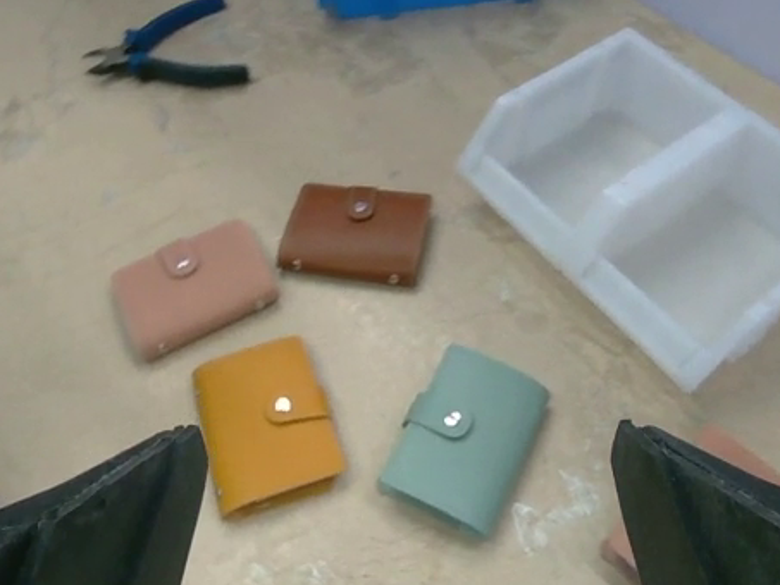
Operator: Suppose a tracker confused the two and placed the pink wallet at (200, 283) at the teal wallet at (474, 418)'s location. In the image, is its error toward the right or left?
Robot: Right
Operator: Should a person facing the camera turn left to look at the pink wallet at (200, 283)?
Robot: No
